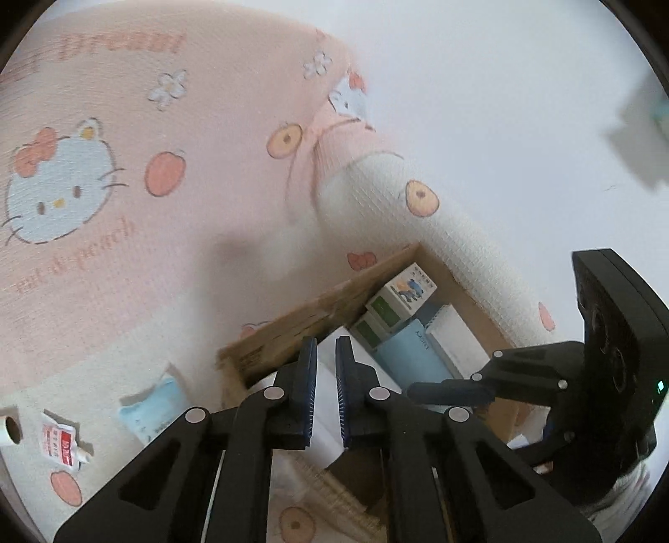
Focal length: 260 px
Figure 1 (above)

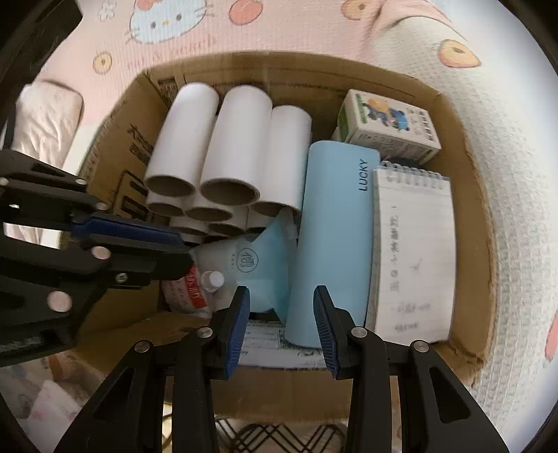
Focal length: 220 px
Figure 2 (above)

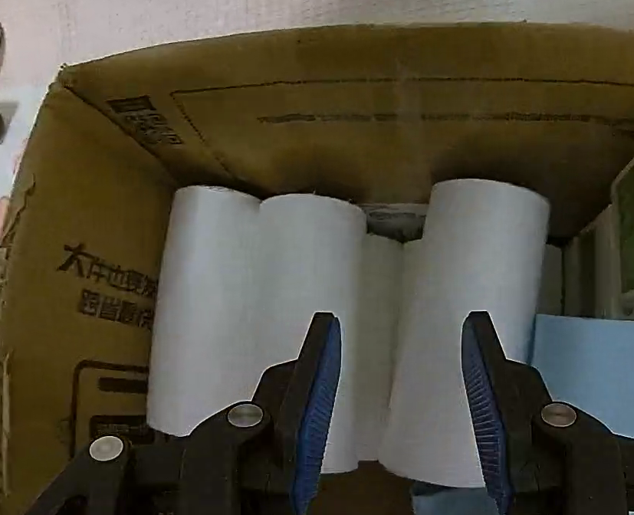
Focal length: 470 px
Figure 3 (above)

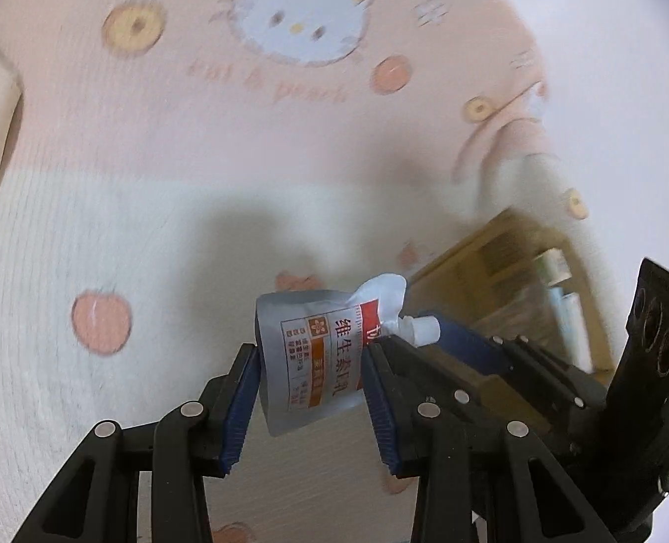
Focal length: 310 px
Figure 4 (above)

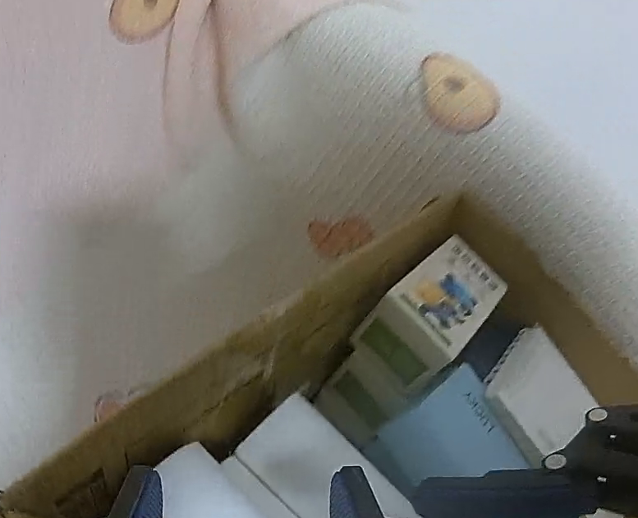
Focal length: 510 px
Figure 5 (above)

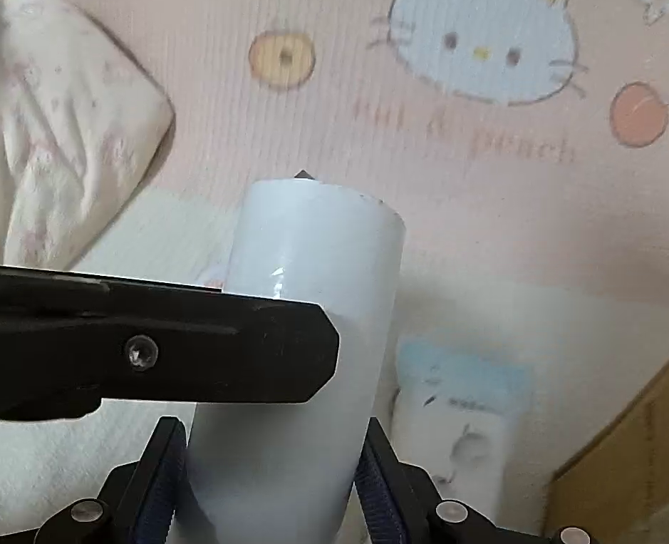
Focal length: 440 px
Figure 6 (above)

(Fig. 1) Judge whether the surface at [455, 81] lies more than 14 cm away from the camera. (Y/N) Y
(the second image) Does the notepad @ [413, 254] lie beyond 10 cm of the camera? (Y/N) Y
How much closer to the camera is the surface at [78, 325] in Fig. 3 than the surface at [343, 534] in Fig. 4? 4.5 cm
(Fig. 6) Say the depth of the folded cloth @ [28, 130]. roughly 36.4 cm
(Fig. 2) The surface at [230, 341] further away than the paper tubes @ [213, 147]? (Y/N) N
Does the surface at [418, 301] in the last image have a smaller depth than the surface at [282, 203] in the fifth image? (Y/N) Y
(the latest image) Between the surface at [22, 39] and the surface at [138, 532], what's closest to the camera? the surface at [138, 532]
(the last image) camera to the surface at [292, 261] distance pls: roughly 9.7 cm
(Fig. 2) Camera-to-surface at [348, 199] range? roughly 15.7 cm
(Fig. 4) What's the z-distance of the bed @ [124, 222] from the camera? roughly 23.6 cm
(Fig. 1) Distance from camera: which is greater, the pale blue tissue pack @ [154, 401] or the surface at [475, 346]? the surface at [475, 346]
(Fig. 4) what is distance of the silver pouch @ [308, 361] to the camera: roughly 12.2 cm
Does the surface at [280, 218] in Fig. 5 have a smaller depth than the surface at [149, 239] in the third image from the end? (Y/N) N
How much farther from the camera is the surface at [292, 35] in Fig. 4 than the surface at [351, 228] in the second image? 13.1 cm
